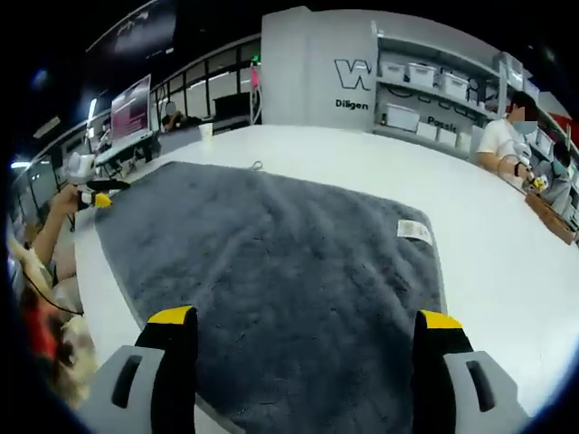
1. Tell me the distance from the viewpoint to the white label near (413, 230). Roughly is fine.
~224 millimetres.
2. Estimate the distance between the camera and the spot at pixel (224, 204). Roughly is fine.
~275 millimetres.
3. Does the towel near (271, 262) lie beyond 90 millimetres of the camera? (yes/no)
Yes.
